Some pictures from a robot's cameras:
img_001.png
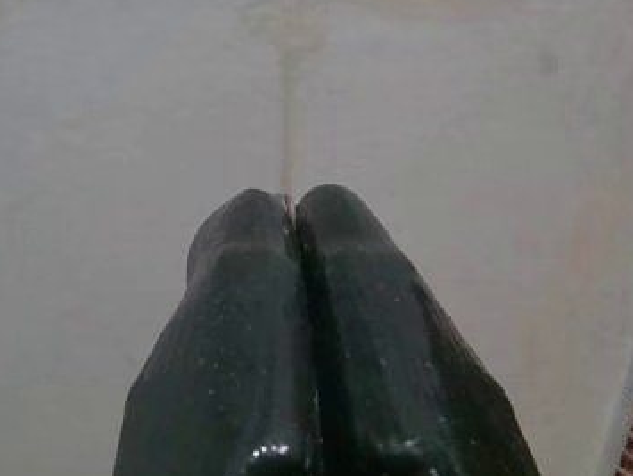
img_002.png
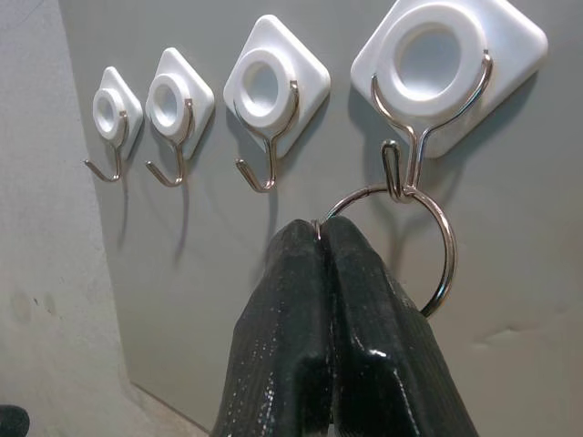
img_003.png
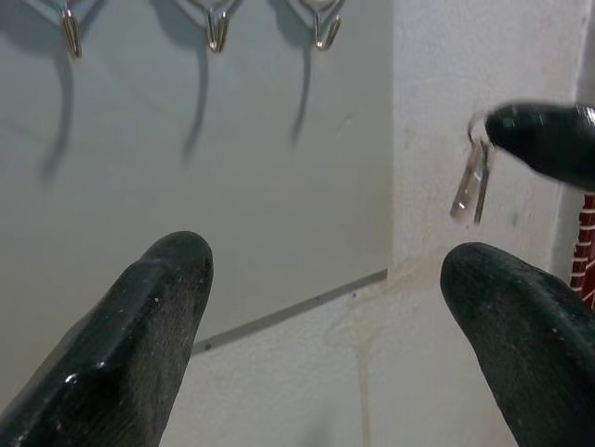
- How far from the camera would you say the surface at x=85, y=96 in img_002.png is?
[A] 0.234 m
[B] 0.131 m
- [A]
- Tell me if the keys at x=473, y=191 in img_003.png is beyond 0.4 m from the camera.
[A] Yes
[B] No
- [B]
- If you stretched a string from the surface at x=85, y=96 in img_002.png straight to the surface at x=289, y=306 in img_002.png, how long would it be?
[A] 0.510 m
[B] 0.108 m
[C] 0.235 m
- [C]
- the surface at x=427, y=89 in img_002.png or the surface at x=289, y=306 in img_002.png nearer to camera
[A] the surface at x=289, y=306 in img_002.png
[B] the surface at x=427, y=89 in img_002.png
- [A]
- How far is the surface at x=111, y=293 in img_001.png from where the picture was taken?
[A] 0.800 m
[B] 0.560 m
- [B]
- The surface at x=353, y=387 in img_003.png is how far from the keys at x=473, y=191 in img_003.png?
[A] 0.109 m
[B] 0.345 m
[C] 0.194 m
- [C]
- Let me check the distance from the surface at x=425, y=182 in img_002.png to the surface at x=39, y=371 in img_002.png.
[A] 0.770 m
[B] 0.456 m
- [B]
